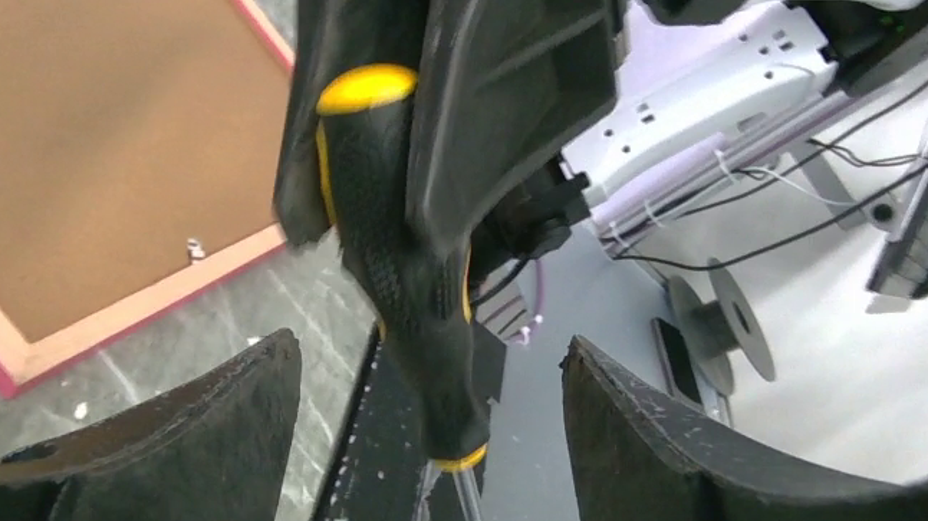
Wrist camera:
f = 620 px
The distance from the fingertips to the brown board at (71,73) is 0.357 meters.
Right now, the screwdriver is 0.025 meters from the gripper tips.
